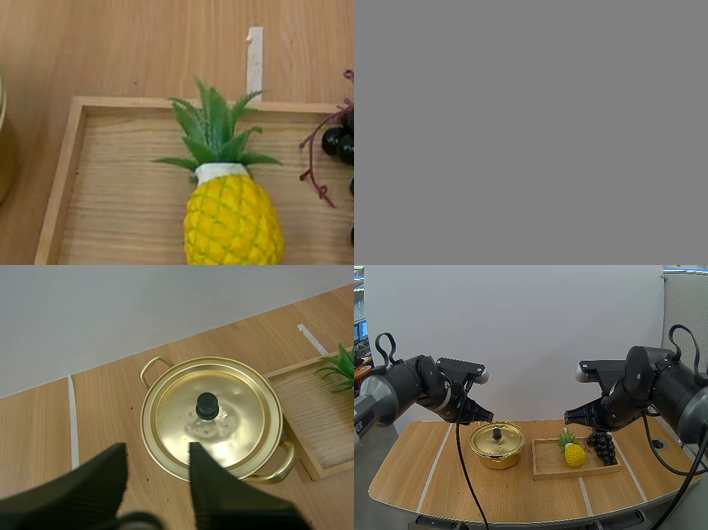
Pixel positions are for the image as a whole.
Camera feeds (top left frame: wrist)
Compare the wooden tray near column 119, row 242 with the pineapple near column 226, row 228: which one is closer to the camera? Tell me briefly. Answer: The pineapple is the nearer one.
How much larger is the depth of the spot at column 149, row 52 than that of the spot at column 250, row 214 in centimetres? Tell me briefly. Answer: It's 15.6 centimeters deeper.
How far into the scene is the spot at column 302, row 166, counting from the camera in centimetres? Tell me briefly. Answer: That's 34.8 centimeters.
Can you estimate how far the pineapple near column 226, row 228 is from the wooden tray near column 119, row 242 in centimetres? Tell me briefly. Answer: That's roughly 9.5 centimeters.
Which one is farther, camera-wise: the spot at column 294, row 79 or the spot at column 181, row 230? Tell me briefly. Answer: That's the spot at column 294, row 79.
